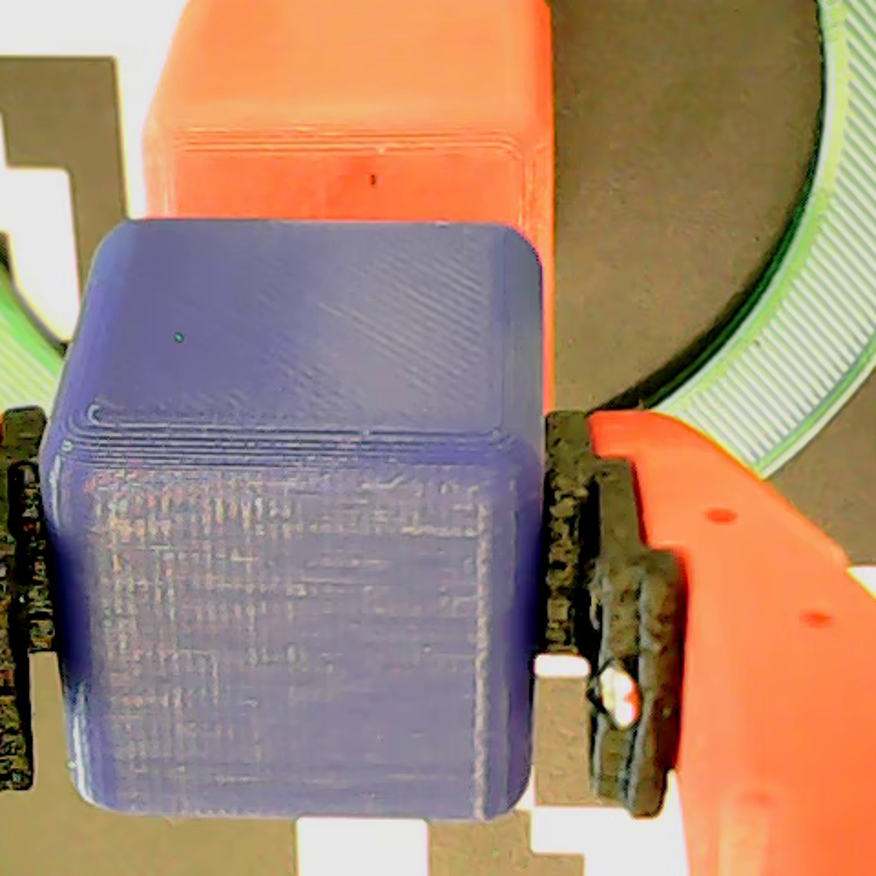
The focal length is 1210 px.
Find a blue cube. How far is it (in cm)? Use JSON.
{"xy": [292, 448], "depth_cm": 11.0}
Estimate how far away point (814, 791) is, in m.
0.076
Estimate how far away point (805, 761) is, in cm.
7.9
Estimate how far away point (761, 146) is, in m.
0.207
